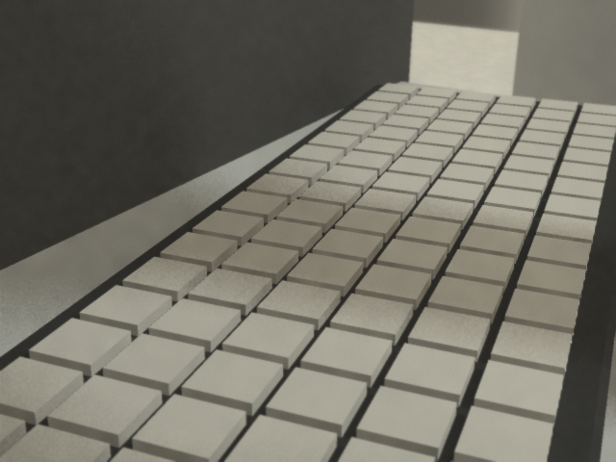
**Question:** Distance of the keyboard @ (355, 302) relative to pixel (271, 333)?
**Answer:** about 2.6cm

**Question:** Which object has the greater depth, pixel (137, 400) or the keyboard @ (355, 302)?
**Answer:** the keyboard @ (355, 302)

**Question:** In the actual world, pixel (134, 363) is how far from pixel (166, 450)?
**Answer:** about 3.1cm

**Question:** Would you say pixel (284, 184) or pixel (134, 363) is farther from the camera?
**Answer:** pixel (284, 184)

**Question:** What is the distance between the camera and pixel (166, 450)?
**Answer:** about 16.0cm

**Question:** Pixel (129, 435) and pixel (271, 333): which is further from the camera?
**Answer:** pixel (271, 333)

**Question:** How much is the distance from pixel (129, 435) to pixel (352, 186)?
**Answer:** about 14.8cm

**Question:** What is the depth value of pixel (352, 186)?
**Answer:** about 29.6cm

